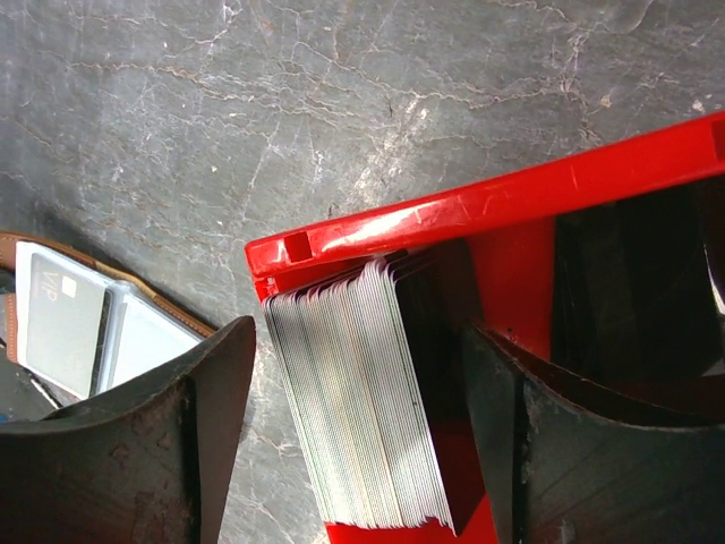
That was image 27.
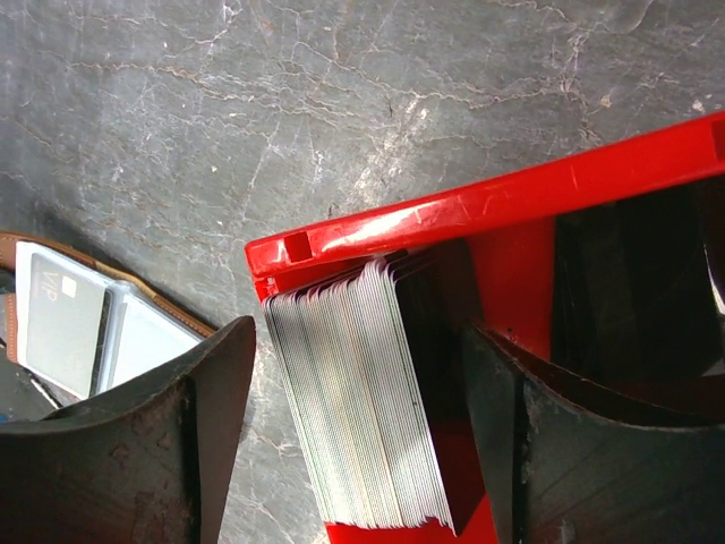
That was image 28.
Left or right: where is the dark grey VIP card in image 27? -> Left
